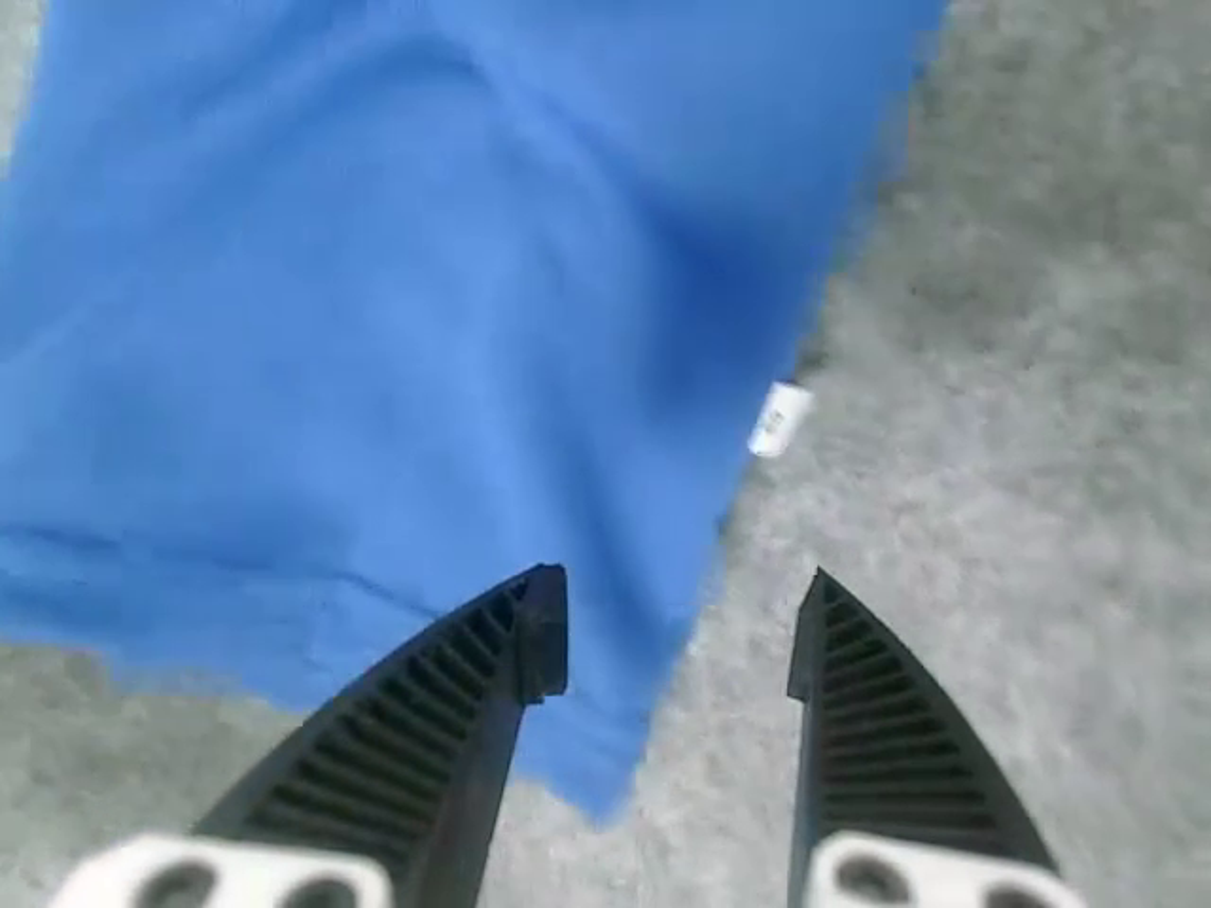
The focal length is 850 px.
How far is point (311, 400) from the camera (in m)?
0.19
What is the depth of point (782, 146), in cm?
16.4
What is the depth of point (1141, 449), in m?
0.17
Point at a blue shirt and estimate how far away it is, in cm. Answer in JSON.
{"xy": [419, 284], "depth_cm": 17.7}
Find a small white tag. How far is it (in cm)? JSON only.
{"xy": [774, 417], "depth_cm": 17.5}
